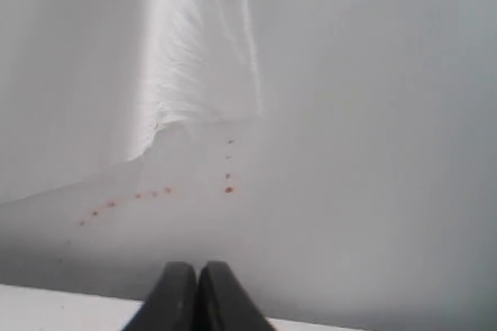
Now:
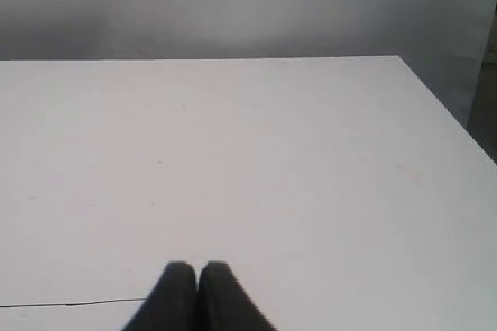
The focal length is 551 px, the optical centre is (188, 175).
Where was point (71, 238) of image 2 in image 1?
out of view
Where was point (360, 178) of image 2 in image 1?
out of view
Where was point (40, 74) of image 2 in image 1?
hidden
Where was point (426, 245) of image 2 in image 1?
out of view
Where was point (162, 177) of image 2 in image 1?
out of view
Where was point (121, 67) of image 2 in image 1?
hidden
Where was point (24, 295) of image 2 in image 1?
out of view
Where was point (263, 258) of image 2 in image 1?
out of view
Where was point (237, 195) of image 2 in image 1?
out of view
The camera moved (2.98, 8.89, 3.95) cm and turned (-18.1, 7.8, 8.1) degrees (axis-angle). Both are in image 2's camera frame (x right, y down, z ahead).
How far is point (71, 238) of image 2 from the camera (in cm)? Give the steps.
Same point in image 1: out of view, so can't triangulate
Depth ~ 40.3 cm
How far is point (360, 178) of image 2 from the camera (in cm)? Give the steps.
Same point in image 1: out of view, so can't triangulate
Depth ~ 46.9 cm
